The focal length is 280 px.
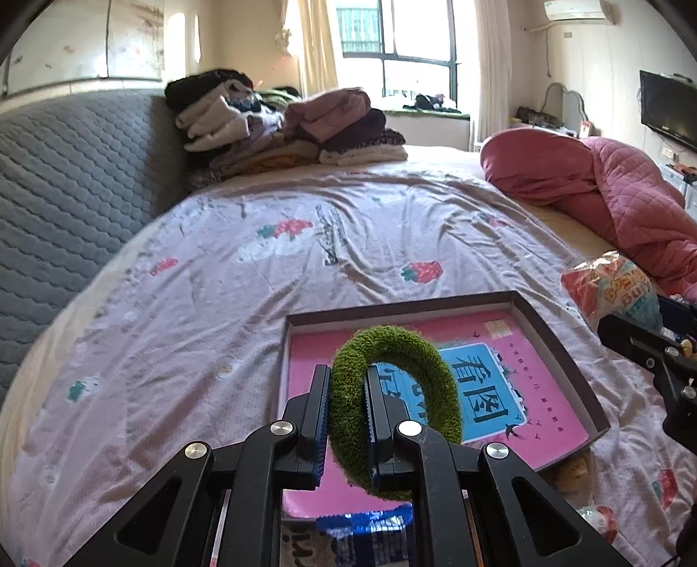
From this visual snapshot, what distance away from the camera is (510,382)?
248 millimetres

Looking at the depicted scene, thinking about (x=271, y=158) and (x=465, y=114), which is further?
(x=465, y=114)

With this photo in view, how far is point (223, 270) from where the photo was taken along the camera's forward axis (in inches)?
17.75

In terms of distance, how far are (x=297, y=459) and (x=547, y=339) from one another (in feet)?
1.046

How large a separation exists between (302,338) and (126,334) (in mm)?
286

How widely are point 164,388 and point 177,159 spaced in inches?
43.97

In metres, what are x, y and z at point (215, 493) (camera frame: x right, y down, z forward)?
(-0.038, 0.058, 0.056)

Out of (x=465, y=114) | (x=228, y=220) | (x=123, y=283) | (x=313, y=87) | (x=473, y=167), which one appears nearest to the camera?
(x=123, y=283)

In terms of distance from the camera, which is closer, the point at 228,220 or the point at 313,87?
the point at 228,220

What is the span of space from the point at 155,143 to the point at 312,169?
2.224 feet

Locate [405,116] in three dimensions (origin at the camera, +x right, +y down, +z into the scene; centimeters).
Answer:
(55.8, -166.6, 241.3)

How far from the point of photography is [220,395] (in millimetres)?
255

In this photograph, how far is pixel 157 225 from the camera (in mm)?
690

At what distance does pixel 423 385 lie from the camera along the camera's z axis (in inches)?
4.88

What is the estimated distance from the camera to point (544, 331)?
10.74 inches

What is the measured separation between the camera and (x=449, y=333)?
31.7 cm

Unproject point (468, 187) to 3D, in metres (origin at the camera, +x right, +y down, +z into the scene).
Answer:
(0.334, -0.272, 0.710)

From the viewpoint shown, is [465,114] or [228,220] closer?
[228,220]

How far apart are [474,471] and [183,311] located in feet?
1.387

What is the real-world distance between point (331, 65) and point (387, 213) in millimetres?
2215

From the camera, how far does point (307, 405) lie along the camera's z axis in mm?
91

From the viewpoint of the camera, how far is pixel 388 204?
2.098 ft

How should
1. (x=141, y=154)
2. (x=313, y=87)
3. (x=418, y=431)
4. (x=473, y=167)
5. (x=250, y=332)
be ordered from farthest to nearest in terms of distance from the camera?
(x=313, y=87), (x=473, y=167), (x=141, y=154), (x=250, y=332), (x=418, y=431)
